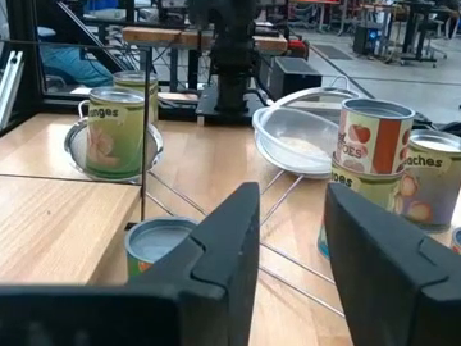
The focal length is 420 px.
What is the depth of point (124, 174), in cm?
47.9
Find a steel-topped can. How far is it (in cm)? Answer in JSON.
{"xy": [377, 119], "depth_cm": 34.7}
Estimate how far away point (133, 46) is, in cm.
209.4
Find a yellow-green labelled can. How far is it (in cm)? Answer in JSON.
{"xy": [115, 103], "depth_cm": 45.4}
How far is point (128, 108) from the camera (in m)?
0.459
